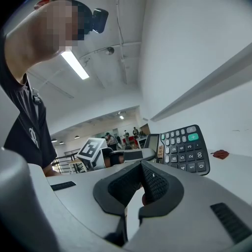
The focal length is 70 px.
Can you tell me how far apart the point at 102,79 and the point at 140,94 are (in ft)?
4.549

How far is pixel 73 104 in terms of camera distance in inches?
100.32

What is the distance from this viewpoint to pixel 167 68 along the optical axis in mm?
668

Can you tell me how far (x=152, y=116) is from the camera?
193.1cm

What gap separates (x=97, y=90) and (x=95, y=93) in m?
0.130

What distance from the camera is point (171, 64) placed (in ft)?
1.888

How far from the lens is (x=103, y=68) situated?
169.0 cm

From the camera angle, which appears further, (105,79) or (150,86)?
(105,79)

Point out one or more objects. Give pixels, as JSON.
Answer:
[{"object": "calculator", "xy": [183, 147]}]

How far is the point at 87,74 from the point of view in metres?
1.370

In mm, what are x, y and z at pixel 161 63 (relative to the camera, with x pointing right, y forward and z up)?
(447, 753, 865)

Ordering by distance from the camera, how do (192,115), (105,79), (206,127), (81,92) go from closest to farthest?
(206,127) < (192,115) < (105,79) < (81,92)

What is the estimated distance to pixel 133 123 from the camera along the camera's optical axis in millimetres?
4906

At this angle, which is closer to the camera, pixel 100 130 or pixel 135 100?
pixel 135 100

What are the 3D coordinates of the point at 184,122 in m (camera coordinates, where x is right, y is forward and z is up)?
(0.860, 0.887, 0.044)

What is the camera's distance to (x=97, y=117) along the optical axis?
8.479ft

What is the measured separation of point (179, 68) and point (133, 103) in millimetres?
2095

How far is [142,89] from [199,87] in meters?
1.896
